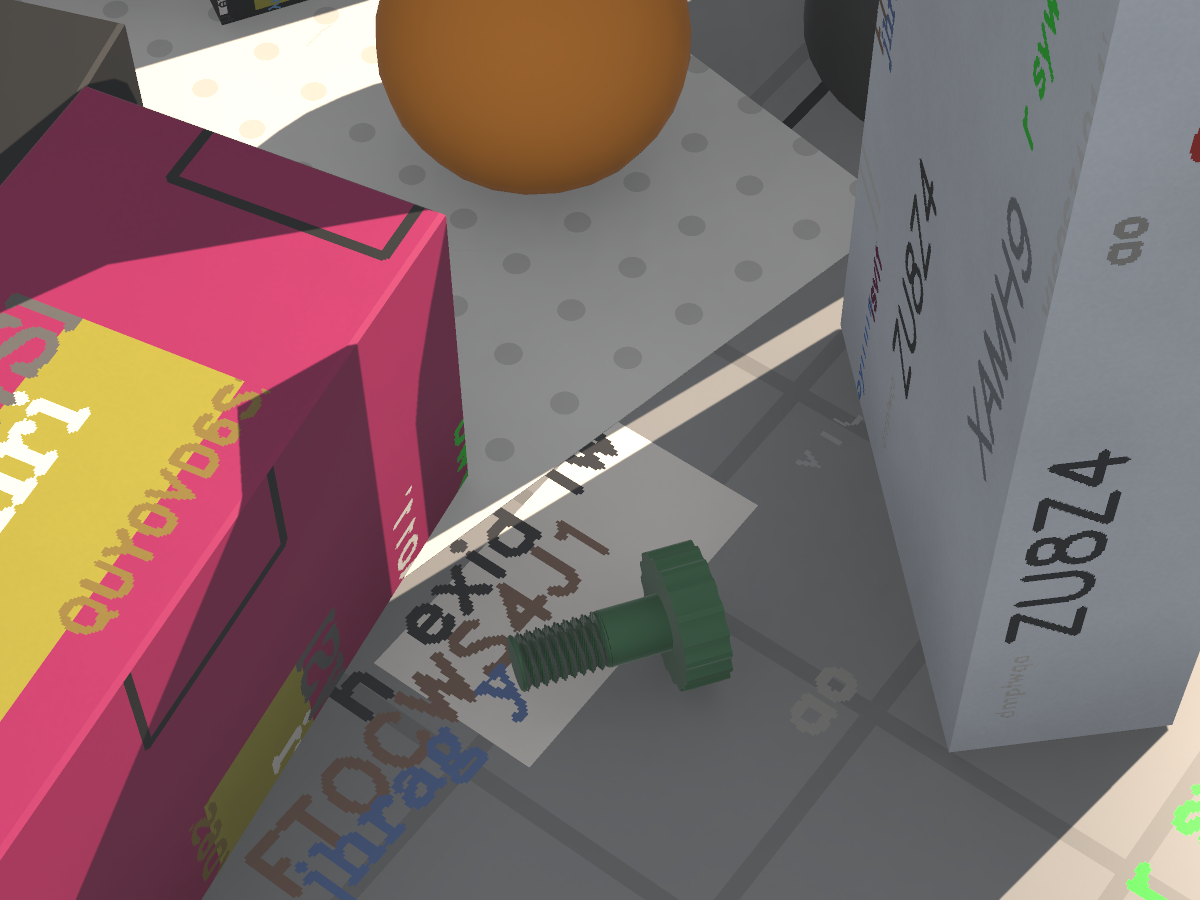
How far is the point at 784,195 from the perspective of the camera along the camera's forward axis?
1.526 feet

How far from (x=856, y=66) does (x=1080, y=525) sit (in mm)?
155

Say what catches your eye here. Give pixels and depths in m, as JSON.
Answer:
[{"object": "bolt", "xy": [639, 628], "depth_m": 0.387}]

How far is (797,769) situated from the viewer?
390 millimetres

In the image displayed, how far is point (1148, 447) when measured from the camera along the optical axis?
32.7 centimetres

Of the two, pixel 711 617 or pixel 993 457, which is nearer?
pixel 993 457

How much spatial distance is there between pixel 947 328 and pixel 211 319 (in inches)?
4.34

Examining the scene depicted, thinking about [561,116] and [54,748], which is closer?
[54,748]

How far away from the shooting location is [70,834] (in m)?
0.321

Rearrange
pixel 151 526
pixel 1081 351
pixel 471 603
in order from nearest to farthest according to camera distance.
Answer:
pixel 1081 351 < pixel 151 526 < pixel 471 603

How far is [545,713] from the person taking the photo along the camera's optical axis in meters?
0.396

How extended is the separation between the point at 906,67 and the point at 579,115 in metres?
0.083

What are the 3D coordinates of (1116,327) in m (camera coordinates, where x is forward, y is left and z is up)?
(0.305, -0.066, 0.016)

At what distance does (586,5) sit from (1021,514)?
0.140 m

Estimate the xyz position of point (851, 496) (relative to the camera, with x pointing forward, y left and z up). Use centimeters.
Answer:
(42.2, -4.5, -0.8)

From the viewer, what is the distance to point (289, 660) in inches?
14.73

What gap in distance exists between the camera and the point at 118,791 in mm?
331

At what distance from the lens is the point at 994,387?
0.333 meters
